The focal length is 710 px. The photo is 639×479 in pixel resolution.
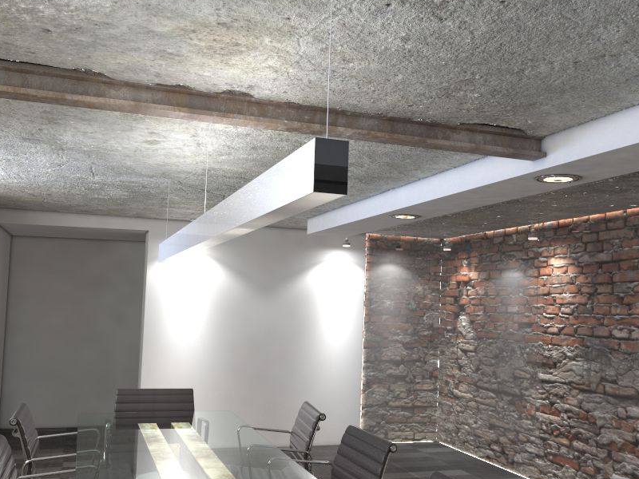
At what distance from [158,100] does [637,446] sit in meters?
2.88

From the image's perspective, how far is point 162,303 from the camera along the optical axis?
663 centimetres

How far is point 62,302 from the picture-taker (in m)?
7.64

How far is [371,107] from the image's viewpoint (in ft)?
8.78

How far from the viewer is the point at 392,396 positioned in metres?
6.44

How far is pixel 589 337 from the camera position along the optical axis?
157 inches

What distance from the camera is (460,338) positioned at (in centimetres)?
535

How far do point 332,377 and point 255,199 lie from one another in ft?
17.7

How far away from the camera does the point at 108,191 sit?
16.7ft

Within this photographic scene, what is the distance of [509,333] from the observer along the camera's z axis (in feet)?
15.5

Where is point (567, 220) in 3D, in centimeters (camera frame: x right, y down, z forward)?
(149, -11, 423)

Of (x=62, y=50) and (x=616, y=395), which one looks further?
(x=616, y=395)

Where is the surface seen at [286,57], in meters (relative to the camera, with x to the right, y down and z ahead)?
(-0.10, -0.55, 2.18)

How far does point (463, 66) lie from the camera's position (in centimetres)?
219

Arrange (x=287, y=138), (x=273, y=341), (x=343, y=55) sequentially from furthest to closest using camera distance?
(x=273, y=341) > (x=287, y=138) > (x=343, y=55)

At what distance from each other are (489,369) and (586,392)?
1.03m

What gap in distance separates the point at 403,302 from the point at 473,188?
2895 millimetres

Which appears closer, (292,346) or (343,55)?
(343,55)

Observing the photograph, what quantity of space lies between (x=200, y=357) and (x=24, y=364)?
2.12m

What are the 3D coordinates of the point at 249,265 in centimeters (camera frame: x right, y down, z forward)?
(-68, 25, 692)

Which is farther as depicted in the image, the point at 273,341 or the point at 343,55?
the point at 273,341

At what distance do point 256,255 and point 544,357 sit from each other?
10.9 ft

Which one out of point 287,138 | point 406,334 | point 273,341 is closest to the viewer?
point 287,138
